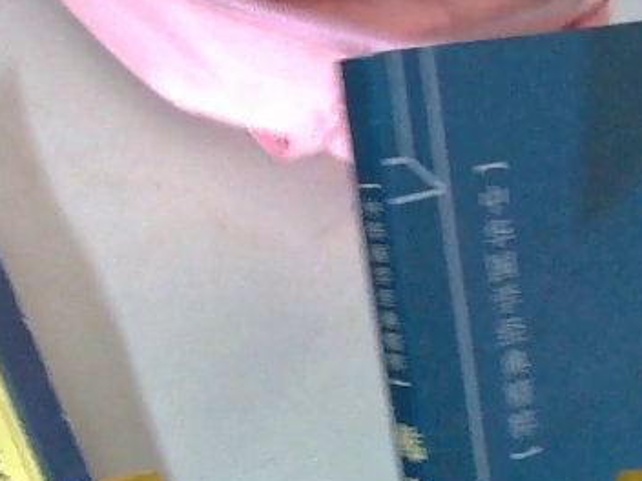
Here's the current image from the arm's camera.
Prompt: Which one's further back, the point at (279, 470) or the point at (560, 336)?
Response: the point at (279, 470)

Prompt: Need depth of the point at (281, 122) from the camera.
Response: 25.6 centimetres

Prompt: Identify whichever of the point at (95, 327) and the point at (591, 277) lies farther from the camera.
Response: the point at (95, 327)

